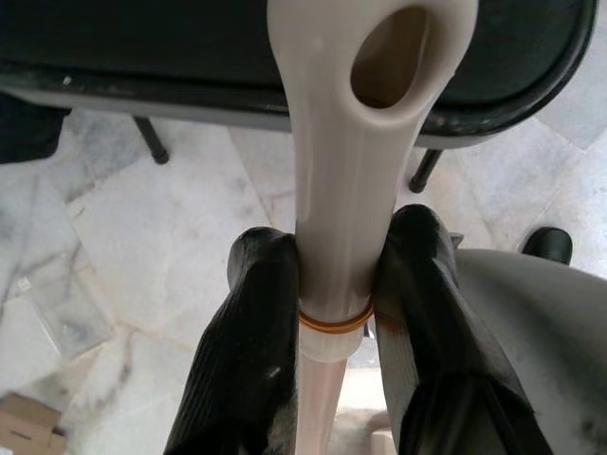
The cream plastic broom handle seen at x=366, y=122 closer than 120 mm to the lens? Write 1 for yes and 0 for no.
1
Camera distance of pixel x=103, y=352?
684 mm.
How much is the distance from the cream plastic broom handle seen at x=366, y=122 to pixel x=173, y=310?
Around 670 mm, point to point.
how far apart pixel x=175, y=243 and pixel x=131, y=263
The distance is about 90 mm.
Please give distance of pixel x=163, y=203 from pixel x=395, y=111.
Roughly 639 mm in a straight line.
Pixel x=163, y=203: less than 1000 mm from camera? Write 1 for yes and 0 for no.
1
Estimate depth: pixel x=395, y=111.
Roughly 61 mm from the viewpoint.
